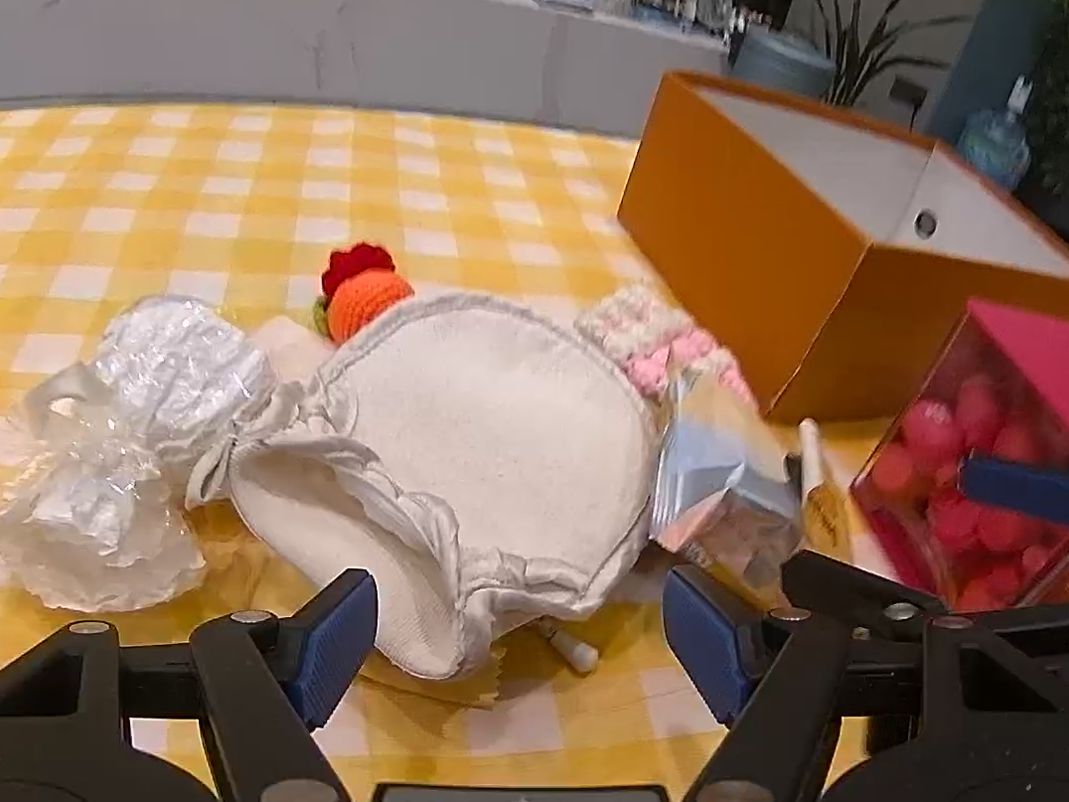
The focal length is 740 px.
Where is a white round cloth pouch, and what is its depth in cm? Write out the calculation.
Position in the image: (469, 453)
Edge pixels: (323, 366), (606, 596)
Size in the image = sqrt((606 - 323)^2 + (596 - 366)^2) = 365 px
True size: about 12.5 cm
Distance = focal length * true size / size in the image = 740 * 12.5 / 365 = 25.3 cm
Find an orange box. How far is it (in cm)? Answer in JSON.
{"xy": [828, 242], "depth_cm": 31.9}
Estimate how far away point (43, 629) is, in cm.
19.5
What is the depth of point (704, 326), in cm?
41.6
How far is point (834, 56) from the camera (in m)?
1.84
